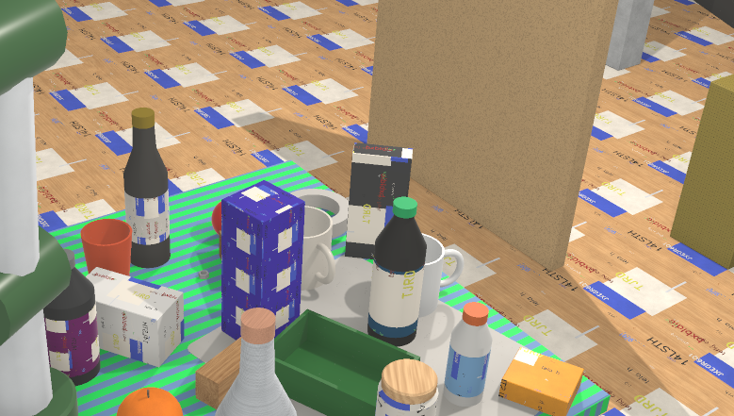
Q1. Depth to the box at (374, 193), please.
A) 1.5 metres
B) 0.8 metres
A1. A

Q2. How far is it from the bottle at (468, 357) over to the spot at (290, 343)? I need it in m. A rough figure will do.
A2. 0.2 metres

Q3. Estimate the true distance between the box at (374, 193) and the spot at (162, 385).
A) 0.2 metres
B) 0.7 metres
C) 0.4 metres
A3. C

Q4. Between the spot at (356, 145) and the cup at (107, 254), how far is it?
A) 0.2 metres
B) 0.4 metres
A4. B

